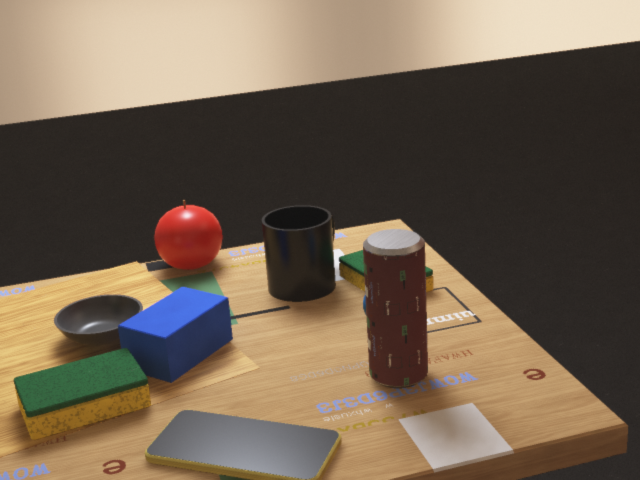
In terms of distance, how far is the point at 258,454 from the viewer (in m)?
0.770

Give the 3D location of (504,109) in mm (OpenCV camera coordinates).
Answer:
(918, -649, 4861)

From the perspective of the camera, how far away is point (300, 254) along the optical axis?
1020 mm

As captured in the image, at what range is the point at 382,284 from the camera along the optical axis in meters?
0.825

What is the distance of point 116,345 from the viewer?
97.3 cm

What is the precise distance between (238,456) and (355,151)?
3649 millimetres

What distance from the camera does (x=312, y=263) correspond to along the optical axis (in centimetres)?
102.7

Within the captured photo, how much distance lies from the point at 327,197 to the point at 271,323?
2842mm

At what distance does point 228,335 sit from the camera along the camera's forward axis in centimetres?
96.1

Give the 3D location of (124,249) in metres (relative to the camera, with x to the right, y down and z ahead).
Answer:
(-0.692, 0.034, 3.459)

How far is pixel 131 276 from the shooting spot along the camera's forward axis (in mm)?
1130

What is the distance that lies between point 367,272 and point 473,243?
8.267 feet

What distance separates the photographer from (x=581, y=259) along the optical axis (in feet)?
10.268

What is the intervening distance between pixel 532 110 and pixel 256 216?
1.797 meters

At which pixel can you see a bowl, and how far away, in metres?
(96, 318), 1.016 metres

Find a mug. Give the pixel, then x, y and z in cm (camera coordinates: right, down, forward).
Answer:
(299, 253), at (-2.1, 1.4, 101.9)

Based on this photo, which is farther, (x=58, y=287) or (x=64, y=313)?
(x=58, y=287)

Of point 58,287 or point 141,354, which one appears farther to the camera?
point 58,287

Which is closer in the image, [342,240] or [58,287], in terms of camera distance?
[58,287]
